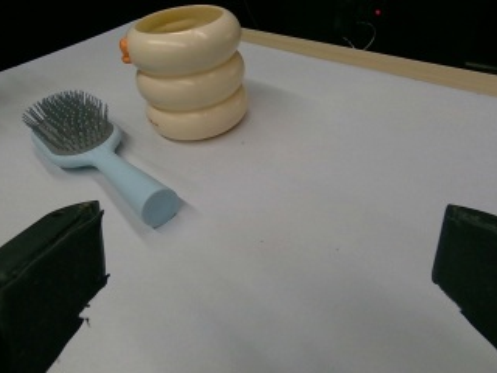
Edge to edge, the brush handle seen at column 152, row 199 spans 0.023 meters.
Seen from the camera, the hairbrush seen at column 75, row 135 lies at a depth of 0.309 meters.
